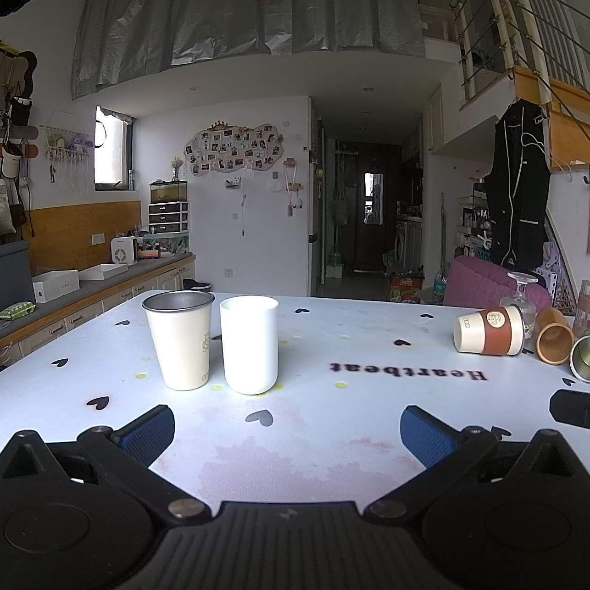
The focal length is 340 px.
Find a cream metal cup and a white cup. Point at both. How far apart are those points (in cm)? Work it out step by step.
Cream metal cup: at (181, 338), depth: about 34.7 cm
White cup: at (249, 343), depth: about 34.5 cm
Offset across the image: about 7.3 cm
Depth offset = 34.7 - 34.5 = 0.2 cm
Straight-line distance = sqrt(offset across the image^2 + depth offset^2) = sqrt(7.3^2 + 0.2^2) = 7.3 cm
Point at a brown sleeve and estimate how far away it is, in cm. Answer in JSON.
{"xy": [490, 331], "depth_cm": 43.1}
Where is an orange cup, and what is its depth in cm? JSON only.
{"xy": [553, 336], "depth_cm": 44.5}
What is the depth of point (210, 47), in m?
1.512
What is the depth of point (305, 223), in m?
2.777
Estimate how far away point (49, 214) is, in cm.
182.7
